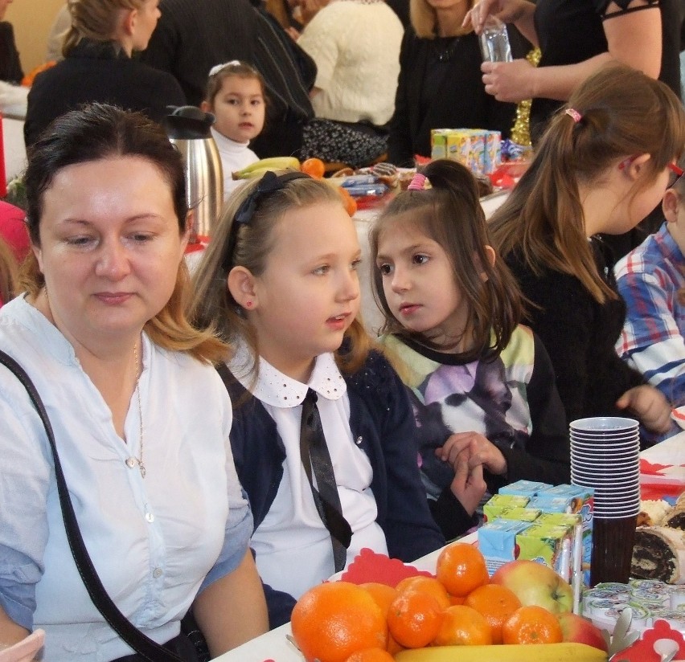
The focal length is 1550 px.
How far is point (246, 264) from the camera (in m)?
2.033
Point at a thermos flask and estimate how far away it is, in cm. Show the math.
Position in the image: (198, 165)
Opposite edges: (187, 106), (210, 234)
Span in pixels = √((210 - 187)² + (234 - 106)²) = 130 px
Physical span ≈ 26.1 cm
Distance from the camera = focal length × physical span / span in pixels = 1550 × 26.1 / 130 = 311.2 cm
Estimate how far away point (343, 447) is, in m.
2.005
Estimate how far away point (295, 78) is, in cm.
437.4
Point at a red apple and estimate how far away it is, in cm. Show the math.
Position in the image: (535, 585)
Opposite edges: (498, 568), (572, 602)
Span in pixels = √((572 - 498)² + (602 - 568)²) = 81 px
Physical span ≈ 7.6 cm
Distance from the camera = focal length × physical span / span in pixels = 1550 × 7.6 / 81 = 145.4 cm
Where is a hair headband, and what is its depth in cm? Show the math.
Position in the image: (253, 204)
Opposite edges: (223, 265), (285, 173)
Span in pixels = √((285 - 223)² + (265 - 173)²) = 111 px
Physical span ≈ 14.7 cm
Distance from the camera = focal length × physical span / span in pixels = 1550 × 14.7 / 111 = 205.3 cm
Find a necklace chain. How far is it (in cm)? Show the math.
Position in the image: (140, 410)
Opposite edges: (137, 343), (143, 476)
Span in pixels = √((143 - 137)² + (476 - 343)²) = 133 px
Physical span ≈ 14.6 cm
Distance from the camera = focal length × physical span / span in pixels = 1550 × 14.6 / 133 = 170.2 cm
